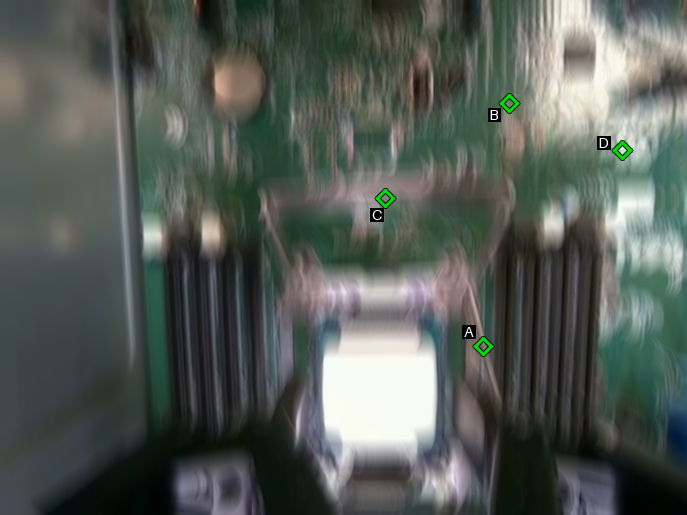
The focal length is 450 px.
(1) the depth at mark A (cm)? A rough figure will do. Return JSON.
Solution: {"value_cm": 17}
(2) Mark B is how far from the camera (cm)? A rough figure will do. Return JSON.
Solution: {"value_cm": 16}
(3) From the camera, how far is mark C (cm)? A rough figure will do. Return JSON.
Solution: {"value_cm": 16}
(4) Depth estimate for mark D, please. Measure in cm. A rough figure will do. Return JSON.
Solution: {"value_cm": 16}
